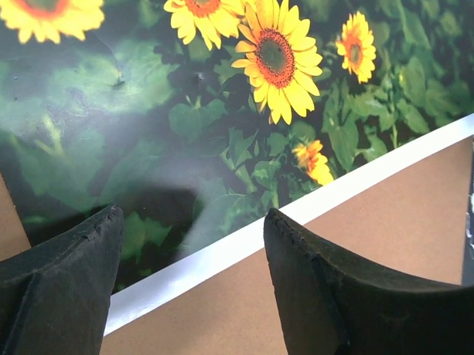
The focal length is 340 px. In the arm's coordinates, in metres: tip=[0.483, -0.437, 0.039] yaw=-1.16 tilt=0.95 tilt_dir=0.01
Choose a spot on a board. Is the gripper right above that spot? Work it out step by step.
Board: pixel (378, 216)
Spot straight below the gripper: (174, 207)
Offset right in the picture ≈ 0.166 m
Offset up in the picture ≈ -0.018 m
Picture right, in the arm's axes = (cos(yaw), sin(yaw)) = (cos(-1.16), sin(-1.16)) = (0.399, -0.917)
Picture up, in the arm's axes = (-sin(yaw), cos(yaw)) = (0.917, 0.399)
Move = offset right · picture right + offset up · picture up = 0.166 · (0.399, -0.917) + (-0.018) · (0.917, 0.399) = (0.050, -0.159) m
New position = tip + move = (0.483, -0.437) + (0.050, -0.159) = (0.533, -0.596) m
Distance to move = √(0.050² + (-0.159)²) = 0.167 m
Lined up (within 0.02 m)? 0.167 ≥ 0.02, so no
